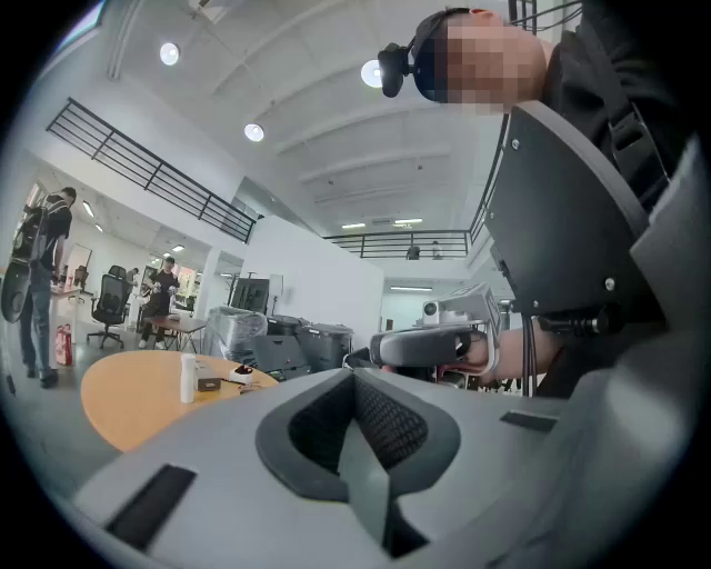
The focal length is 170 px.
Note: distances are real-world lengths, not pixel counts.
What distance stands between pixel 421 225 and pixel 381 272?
23.801 feet

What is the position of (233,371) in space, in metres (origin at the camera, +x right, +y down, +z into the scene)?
(-0.962, 0.666, 1.049)

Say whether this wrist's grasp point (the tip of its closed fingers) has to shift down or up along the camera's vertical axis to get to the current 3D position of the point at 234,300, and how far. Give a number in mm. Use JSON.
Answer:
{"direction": "down", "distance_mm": 373}

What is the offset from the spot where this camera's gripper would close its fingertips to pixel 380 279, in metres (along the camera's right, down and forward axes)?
(0.510, -0.208, 3.618)

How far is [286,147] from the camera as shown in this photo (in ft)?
18.298

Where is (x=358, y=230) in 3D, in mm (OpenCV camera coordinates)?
(57, -3658, 10638)

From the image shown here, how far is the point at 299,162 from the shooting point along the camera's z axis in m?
6.356

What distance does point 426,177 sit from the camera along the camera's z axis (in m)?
6.119

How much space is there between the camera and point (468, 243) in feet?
17.641

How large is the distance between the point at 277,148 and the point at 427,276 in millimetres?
8044

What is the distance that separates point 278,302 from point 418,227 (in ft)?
29.091

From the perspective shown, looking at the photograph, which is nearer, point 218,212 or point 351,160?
point 218,212

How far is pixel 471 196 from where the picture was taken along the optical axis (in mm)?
5655

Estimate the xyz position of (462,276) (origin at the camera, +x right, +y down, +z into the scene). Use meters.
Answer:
(3.375, -0.329, 4.860)

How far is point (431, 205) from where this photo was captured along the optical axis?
24.928ft

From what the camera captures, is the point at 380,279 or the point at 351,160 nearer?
the point at 380,279

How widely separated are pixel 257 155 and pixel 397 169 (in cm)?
591.3

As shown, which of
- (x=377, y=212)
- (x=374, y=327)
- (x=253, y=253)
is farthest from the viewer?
(x=377, y=212)

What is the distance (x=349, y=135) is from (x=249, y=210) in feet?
21.673

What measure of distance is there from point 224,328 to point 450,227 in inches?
406.71

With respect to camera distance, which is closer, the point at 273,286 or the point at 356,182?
the point at 273,286

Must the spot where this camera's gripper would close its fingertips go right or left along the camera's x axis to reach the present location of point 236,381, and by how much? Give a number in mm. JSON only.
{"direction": "left", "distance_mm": 932}

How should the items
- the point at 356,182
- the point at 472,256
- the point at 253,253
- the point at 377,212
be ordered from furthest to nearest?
the point at 377,212 > the point at 356,182 > the point at 253,253 > the point at 472,256

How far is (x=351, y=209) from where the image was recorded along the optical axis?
359.44 inches

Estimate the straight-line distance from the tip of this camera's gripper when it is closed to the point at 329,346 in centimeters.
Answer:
258.9

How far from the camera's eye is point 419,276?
527.8 cm

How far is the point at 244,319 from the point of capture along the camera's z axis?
6.884 ft
